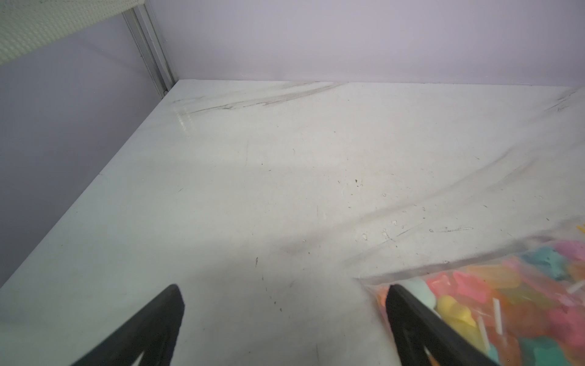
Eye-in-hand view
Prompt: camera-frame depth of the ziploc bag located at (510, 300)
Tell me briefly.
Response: That's 13.3 centimeters.

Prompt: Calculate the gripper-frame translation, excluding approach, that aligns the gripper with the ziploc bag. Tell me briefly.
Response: The offset is 14.5 centimeters right and 3.8 centimeters down.

